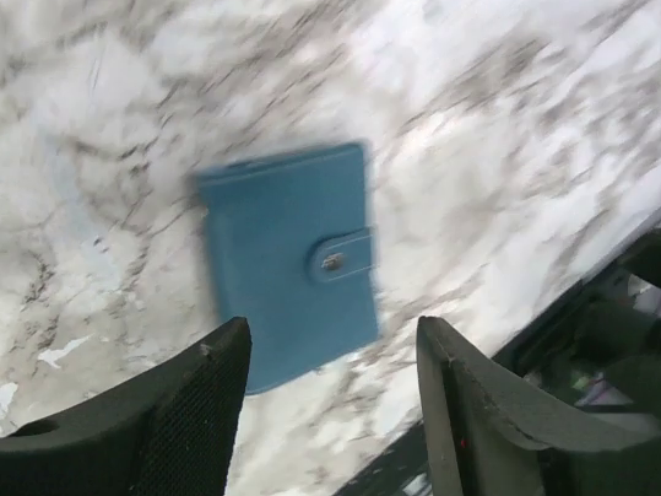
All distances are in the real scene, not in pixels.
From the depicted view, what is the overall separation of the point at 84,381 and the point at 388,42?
202 millimetres

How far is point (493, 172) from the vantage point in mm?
336

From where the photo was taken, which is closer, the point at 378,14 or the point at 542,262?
the point at 378,14

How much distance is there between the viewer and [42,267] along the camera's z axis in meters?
0.192

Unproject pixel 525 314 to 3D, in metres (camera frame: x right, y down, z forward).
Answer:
(0.154, 0.053, 0.409)

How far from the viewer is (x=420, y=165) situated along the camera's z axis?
0.294m

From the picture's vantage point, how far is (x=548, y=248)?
40.4cm

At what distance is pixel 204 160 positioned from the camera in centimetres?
21.8

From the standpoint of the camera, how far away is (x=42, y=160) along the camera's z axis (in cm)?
18.3

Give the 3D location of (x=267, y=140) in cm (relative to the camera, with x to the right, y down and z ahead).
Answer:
(-2.7, -4.6, 23.3)

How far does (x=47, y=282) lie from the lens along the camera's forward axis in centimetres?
19.4

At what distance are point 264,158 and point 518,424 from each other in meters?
0.179

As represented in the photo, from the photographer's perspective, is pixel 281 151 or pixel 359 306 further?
pixel 359 306

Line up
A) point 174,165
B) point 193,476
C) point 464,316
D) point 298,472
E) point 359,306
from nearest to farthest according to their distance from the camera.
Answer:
1. point 193,476
2. point 174,165
3. point 359,306
4. point 298,472
5. point 464,316

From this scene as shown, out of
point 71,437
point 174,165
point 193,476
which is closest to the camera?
point 71,437

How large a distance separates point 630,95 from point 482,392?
425 mm

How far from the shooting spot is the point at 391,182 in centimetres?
28.4

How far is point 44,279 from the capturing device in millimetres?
193

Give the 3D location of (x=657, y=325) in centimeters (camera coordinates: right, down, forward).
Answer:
(26.1, 6.2, 40.6)

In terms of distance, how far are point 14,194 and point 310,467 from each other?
21.2 cm

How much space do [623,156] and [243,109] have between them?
1.179 feet

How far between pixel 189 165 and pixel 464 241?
7.41 inches

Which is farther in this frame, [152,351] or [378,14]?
[378,14]
